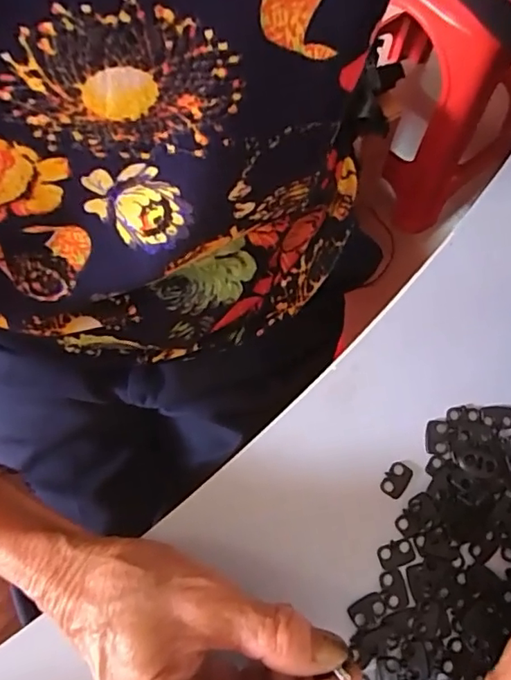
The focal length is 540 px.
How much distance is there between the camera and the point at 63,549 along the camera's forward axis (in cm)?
21.8

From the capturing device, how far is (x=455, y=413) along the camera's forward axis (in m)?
0.282

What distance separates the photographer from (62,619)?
0.209 meters

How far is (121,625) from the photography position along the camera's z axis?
0.193m

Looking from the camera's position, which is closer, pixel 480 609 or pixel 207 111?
pixel 207 111

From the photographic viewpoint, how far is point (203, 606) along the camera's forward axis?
7.62 inches

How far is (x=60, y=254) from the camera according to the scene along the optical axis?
310 mm

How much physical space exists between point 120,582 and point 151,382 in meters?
0.223

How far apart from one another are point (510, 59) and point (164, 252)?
0.743 metres

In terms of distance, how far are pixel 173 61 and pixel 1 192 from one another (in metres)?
0.107

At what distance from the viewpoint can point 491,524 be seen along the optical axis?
263 millimetres

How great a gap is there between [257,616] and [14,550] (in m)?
0.103

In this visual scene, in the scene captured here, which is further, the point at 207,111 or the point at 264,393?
the point at 264,393

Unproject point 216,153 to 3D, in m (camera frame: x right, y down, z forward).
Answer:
(-0.016, -0.079, 0.239)

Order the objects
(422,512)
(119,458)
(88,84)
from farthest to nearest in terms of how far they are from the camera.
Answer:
1. (119,458)
2. (422,512)
3. (88,84)

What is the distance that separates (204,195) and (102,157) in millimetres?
46

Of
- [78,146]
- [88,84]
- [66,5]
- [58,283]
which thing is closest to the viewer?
[66,5]

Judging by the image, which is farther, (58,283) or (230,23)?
(58,283)

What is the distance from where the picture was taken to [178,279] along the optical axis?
1.153 feet

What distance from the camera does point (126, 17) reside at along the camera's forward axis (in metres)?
0.189

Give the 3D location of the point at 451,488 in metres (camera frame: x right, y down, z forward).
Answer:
(0.101, 0.077, 0.267)

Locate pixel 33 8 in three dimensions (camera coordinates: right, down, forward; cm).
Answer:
(-6.9, -10.3, 18.3)

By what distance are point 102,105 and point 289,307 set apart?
204 millimetres
